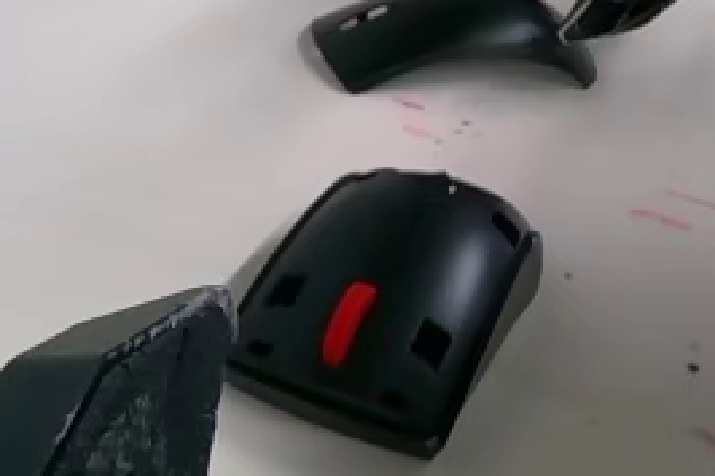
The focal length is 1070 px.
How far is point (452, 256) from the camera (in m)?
0.255
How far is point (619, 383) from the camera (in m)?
0.270
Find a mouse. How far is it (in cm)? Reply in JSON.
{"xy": [377, 310], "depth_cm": 23.5}
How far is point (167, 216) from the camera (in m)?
0.292
